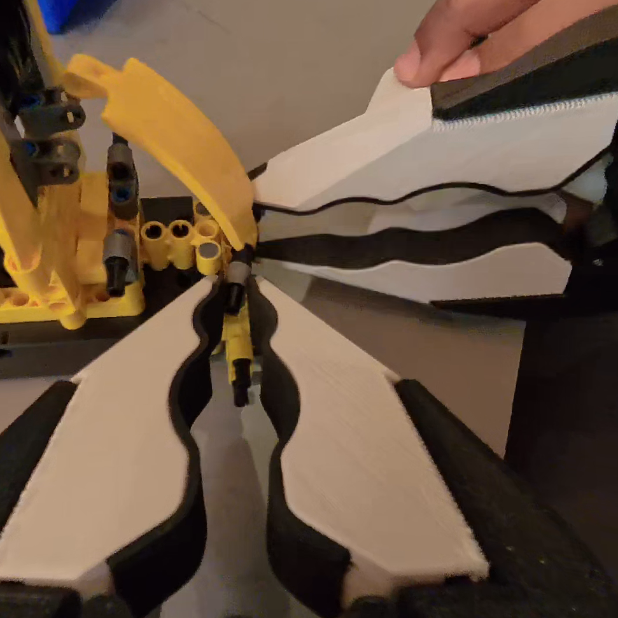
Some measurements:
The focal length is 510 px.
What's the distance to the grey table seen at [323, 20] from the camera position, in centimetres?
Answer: 30.1
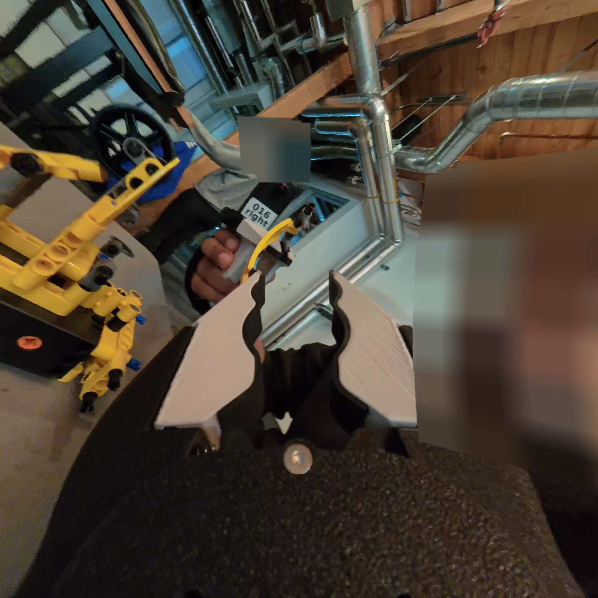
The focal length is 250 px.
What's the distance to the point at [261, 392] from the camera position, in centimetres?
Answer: 7.7
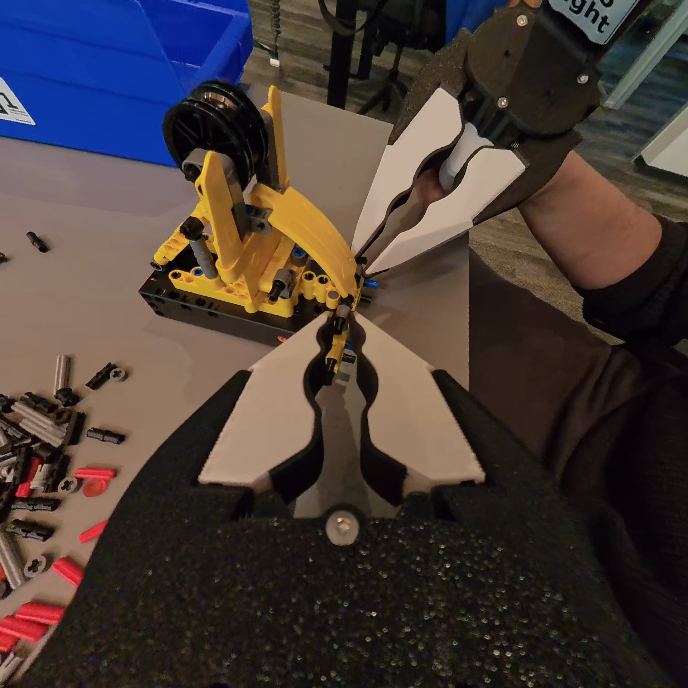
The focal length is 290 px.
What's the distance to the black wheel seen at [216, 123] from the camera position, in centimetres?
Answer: 9.5
